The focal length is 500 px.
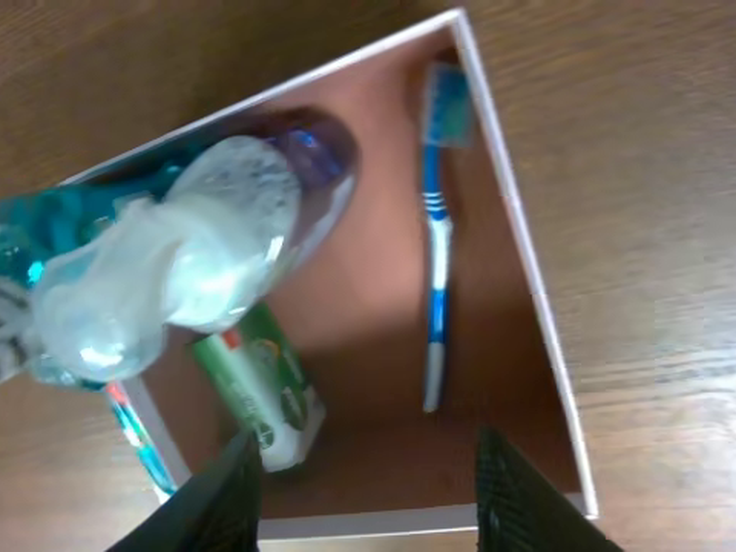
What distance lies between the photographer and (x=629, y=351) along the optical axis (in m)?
0.263

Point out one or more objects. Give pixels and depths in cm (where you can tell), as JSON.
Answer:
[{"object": "green-and-white packet", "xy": [261, 382], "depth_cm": 26.6}, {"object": "clear spray bottle", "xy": [200, 238]}, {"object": "blue toothbrush", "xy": [439, 230], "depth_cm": 25.7}, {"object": "blue bottle", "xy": [14, 262], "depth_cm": 15.6}]

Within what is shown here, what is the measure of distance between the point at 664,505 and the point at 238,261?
285 millimetres

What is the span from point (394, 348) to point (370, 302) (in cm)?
3.1

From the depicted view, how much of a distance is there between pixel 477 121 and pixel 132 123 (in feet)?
0.637

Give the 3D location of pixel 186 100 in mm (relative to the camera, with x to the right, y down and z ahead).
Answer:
(-100, -97, 271)

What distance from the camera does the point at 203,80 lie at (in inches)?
10.41

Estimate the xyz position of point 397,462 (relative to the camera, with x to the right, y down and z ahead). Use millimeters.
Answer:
(16, 102, 272)

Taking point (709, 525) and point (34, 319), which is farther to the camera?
point (709, 525)

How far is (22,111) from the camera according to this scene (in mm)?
298

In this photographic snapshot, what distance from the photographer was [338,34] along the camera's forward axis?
9.48 inches

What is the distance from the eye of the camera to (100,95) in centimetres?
28.2

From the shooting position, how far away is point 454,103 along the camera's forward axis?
0.238m

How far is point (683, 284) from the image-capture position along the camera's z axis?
0.245m

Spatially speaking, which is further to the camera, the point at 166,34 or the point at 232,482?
the point at 166,34

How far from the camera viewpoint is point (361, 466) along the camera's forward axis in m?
0.276

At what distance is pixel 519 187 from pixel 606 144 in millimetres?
43

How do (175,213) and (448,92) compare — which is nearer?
(175,213)
